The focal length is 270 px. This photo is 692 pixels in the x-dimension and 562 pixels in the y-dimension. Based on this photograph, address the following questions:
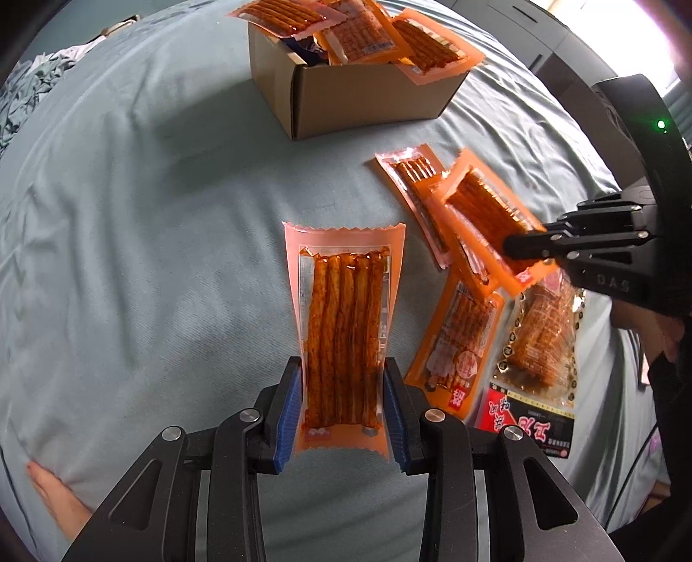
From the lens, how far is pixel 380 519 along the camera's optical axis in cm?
14.5

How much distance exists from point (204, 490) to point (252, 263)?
16.5 centimetres

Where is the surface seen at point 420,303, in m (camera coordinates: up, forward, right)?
(-0.006, 0.188, 0.055)

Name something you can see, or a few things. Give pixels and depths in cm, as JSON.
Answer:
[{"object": "gold-and-black bag", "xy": [540, 346], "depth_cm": 18.8}, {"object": "cardboard box", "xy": [368, 93], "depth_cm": 16.9}, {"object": "blue-grey bedsheet", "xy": [129, 215], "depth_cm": 15.8}]

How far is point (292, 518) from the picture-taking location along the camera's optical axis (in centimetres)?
13.6

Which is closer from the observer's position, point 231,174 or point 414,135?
point 231,174

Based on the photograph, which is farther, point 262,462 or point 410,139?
point 410,139

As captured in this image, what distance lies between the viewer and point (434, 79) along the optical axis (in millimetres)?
136

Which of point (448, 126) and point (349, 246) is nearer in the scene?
point (349, 246)

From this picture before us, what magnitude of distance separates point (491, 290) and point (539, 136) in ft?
1.059

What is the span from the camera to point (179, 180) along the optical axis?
0.564ft

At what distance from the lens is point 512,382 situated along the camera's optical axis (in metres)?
0.187

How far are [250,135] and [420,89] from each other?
15.8cm

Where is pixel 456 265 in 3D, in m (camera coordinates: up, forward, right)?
(0.024, 0.201, 0.091)

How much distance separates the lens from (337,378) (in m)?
0.116

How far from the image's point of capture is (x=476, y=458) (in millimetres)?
63

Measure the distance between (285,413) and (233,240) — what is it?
131 millimetres

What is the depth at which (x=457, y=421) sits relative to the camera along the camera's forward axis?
0.237ft
